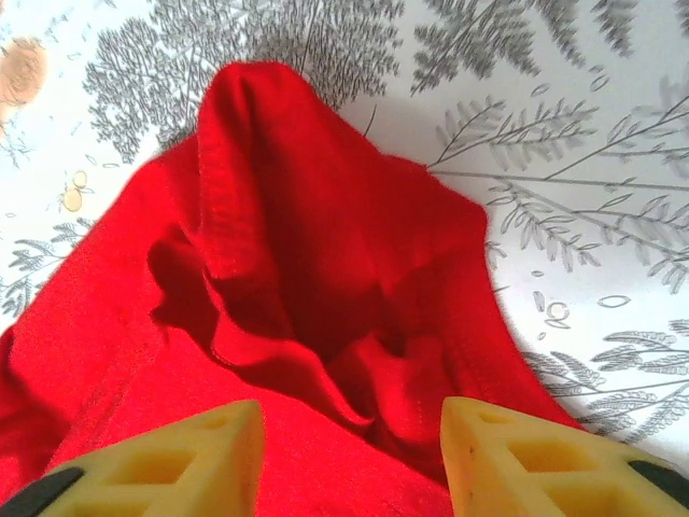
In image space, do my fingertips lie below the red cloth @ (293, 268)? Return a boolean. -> true
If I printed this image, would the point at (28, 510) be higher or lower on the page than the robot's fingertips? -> lower
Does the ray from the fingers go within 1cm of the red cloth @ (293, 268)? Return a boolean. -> false
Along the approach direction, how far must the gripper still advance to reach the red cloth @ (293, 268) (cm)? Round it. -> approximately 7cm
